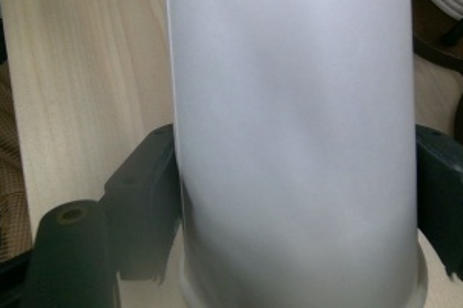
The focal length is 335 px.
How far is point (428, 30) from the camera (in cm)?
17.0
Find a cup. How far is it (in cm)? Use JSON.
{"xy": [295, 117], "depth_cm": 5.3}
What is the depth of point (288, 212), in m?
0.06
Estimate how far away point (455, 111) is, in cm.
16.8
